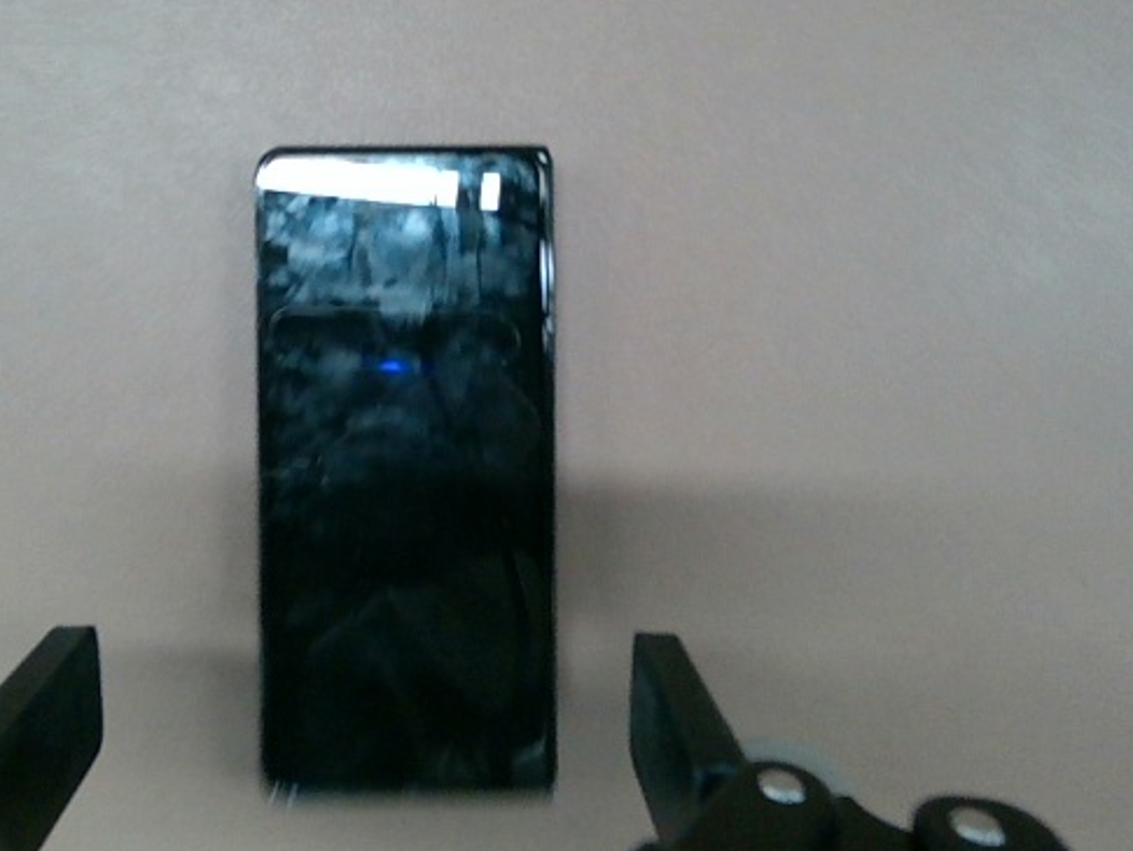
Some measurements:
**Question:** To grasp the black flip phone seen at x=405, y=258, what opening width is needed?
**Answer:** 70 mm.

